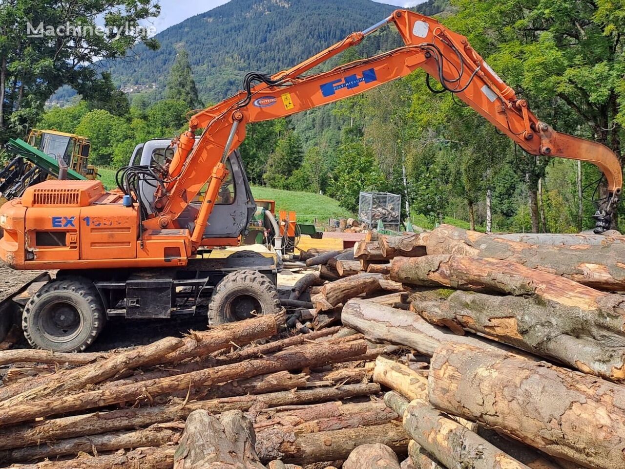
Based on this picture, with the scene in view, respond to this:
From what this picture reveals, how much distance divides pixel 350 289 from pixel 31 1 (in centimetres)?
2526

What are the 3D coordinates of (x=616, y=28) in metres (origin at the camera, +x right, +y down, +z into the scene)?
(8.09, -5.47, 13.53)

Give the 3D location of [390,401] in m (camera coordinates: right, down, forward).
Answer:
(0.70, 1.49, 4.53)

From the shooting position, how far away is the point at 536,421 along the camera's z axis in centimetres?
315

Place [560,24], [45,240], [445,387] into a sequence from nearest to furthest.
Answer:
[445,387], [45,240], [560,24]

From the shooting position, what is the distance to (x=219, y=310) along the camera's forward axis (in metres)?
6.49

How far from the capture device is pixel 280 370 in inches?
194

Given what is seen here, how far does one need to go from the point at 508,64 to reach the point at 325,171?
38438mm

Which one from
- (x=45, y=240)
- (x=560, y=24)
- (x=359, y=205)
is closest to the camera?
(x=45, y=240)

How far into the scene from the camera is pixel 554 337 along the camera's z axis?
398 cm

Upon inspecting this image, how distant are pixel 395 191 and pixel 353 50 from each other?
24338 mm

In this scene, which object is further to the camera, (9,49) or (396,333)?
(9,49)

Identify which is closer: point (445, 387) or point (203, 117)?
point (445, 387)

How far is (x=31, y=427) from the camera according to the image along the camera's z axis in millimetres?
3986

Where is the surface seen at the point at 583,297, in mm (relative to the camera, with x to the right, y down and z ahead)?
(2124, 495, 3988)

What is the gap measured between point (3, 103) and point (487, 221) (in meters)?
24.3

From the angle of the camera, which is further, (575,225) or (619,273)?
(575,225)

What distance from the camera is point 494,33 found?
1825cm

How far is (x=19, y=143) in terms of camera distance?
45.3 feet

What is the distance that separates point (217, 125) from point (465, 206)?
41.5m

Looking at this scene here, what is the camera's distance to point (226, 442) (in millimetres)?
3426

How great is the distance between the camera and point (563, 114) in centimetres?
1845

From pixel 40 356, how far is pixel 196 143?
3.34 m
